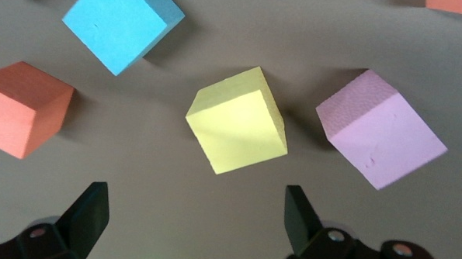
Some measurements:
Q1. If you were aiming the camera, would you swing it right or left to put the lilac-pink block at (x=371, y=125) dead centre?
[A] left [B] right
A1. [B] right

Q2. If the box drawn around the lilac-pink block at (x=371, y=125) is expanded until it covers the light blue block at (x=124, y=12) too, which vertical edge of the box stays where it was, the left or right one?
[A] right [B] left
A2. [A] right

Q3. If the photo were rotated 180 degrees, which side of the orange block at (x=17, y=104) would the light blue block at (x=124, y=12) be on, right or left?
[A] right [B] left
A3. [B] left

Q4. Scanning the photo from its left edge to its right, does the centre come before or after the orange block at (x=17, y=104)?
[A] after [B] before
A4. [A] after

